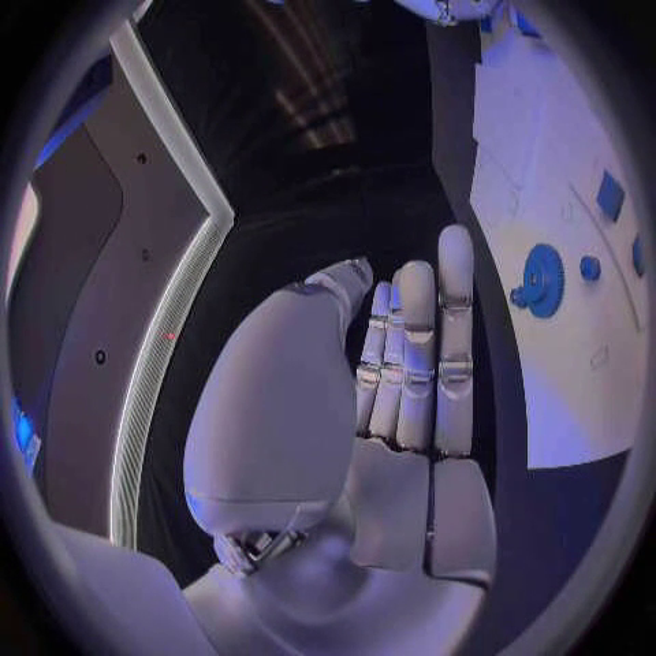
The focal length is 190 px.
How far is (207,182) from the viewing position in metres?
1.425

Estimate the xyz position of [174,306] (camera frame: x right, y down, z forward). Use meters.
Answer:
(-1.389, -0.150, 1.300)

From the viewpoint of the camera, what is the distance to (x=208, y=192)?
1.453m

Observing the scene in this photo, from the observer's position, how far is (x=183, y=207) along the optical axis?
1.324 meters

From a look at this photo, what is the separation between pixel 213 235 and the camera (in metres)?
1.550

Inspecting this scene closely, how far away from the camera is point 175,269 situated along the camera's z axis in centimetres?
133.2

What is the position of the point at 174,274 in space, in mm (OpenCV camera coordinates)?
(-1439, -398, 1324)

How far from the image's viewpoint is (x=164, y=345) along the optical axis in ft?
4.040

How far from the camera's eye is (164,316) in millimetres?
1234

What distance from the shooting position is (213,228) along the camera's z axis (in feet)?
5.075
